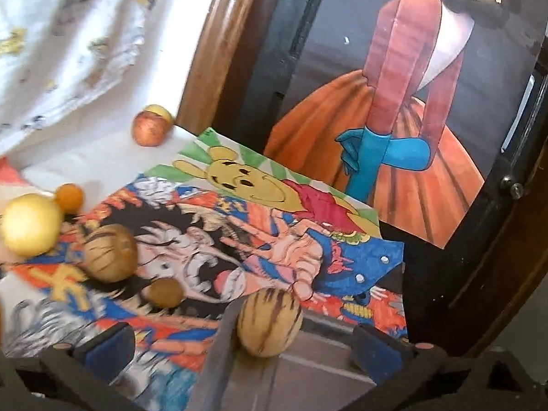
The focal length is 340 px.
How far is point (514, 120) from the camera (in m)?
0.642
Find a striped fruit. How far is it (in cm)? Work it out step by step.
Position in the image: (270, 321)
Opposite edges: (269, 287), (269, 358)
Size in pixels = 358 - 287 = 71 px
Physical size ~ 5.3 cm
Depth = focal length * physical size / size in pixels = 340 * 5.3 / 71 = 25.4 cm
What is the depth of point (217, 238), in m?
0.383
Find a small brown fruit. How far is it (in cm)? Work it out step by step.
Position in the image: (165, 291)
Opposite edges: (153, 280), (177, 306)
Size in pixels = sqrt((177 - 153)**2 + (306 - 280)**2) = 35 px
Physical size ~ 2.8 cm
Depth = focal length * physical size / size in pixels = 340 * 2.8 / 35 = 27.2 cm
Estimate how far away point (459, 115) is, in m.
0.684
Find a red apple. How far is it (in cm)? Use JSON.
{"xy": [149, 130], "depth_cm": 51.9}
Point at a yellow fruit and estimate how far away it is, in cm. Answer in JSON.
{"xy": [32, 226], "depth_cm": 23.6}
